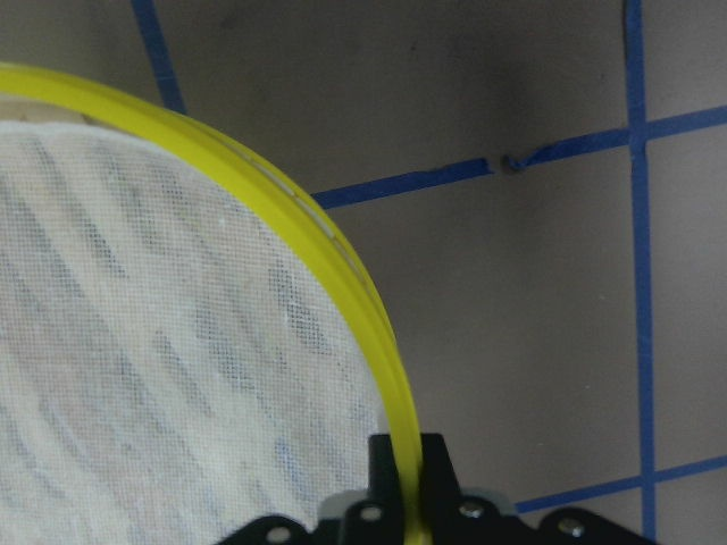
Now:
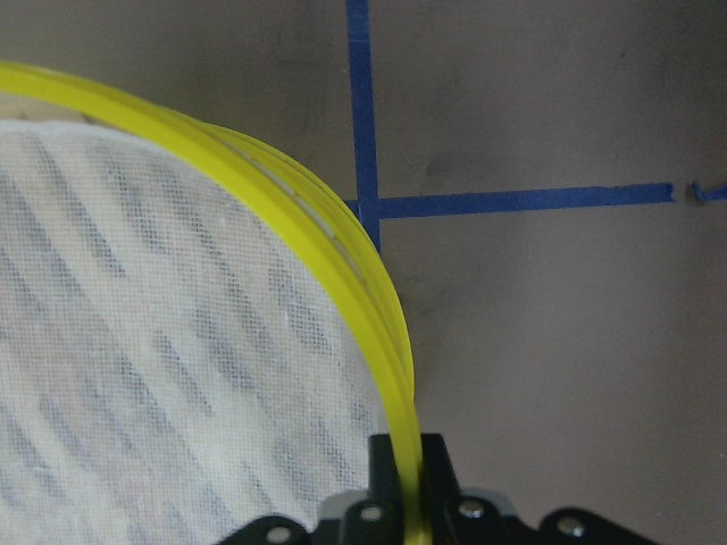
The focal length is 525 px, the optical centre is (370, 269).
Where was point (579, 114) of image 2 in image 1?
[385, 109]
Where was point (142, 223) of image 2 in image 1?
moved
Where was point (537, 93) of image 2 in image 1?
[341, 97]
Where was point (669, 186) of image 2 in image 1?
[484, 161]
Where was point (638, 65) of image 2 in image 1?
[430, 55]
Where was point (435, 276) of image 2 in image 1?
hidden
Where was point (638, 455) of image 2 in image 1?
[508, 399]
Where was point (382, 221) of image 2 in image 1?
hidden
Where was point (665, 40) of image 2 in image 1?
[450, 27]
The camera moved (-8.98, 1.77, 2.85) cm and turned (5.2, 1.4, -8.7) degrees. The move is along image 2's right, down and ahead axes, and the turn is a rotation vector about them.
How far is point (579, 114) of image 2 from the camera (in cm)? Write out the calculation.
Match in image 1: (385, 109)
Lens distortion: small
Corrected for the turn = (385, 109) rotated by (-5.2, -1.4, 8.7) degrees = (392, 163)
Parallax in x = 392 - 579 = -187 px
Pixels from centre = 392 - 370 = 22 px
Depth = (focal length * move right - pixels from centre * move ahead) / parallax = (525 * (-8.98) - 22 * 2.85) / (-187) = (-4714.5 - 62.7) / (-187) = -4777.2 / (-187) = 25.5 cm
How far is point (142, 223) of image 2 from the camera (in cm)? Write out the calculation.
Match in image 1: it moved, so can't triangulate
Depth ~ 15.8 cm
